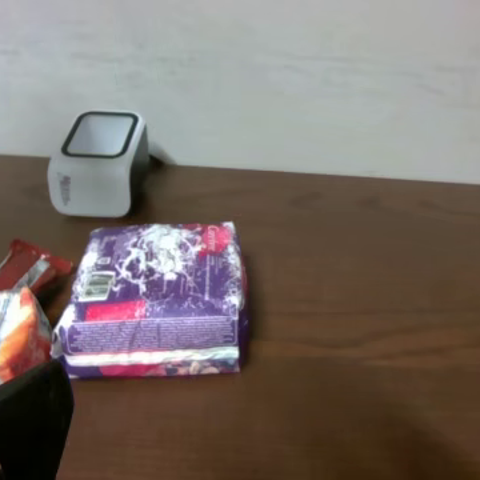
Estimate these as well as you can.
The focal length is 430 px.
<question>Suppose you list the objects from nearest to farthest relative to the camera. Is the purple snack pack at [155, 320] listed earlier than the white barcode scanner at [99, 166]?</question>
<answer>Yes</answer>
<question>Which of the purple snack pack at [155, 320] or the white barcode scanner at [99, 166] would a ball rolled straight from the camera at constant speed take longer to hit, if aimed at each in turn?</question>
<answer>The white barcode scanner</answer>
